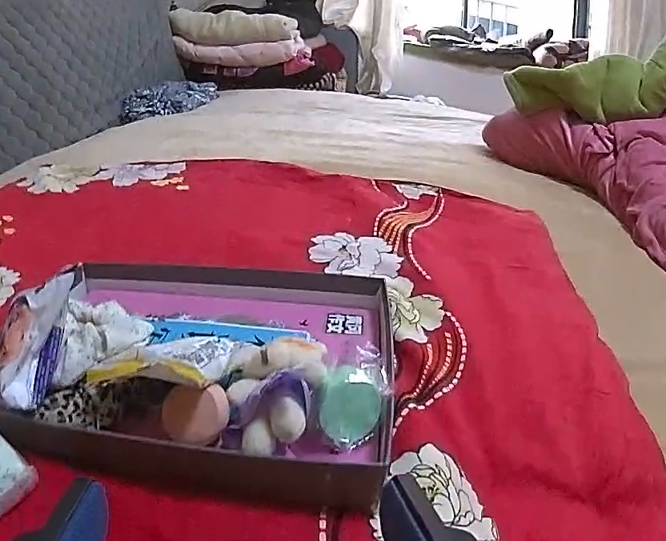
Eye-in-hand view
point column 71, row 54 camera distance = 43.3 inches.
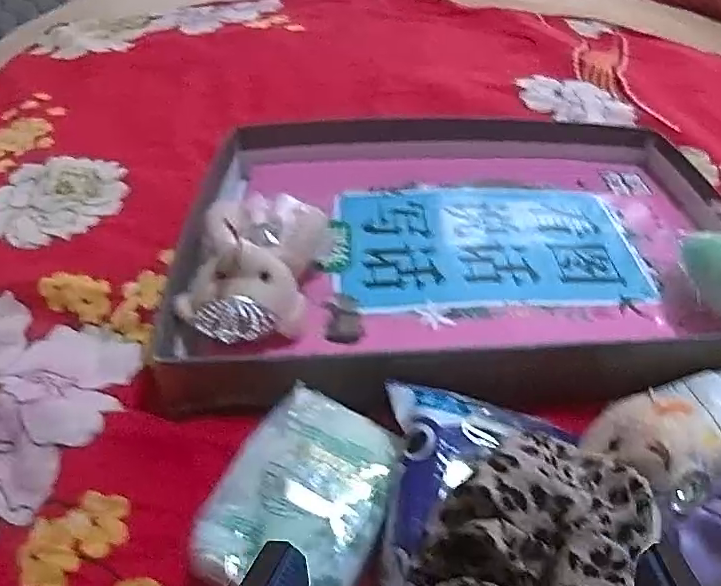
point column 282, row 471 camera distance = 7.8 inches.
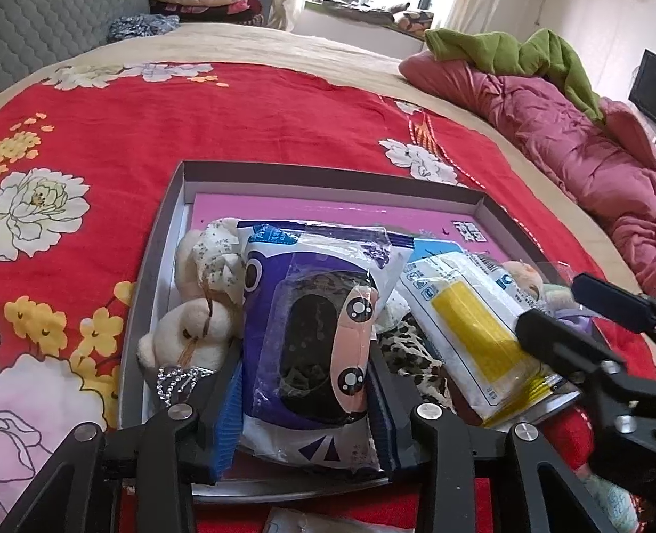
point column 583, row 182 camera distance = 23.9 inches.
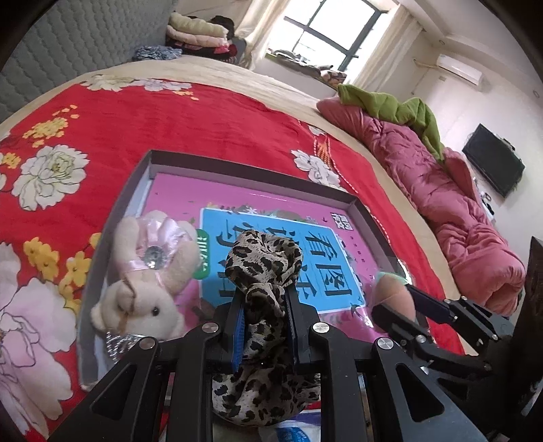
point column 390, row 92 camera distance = 89.1 inches.
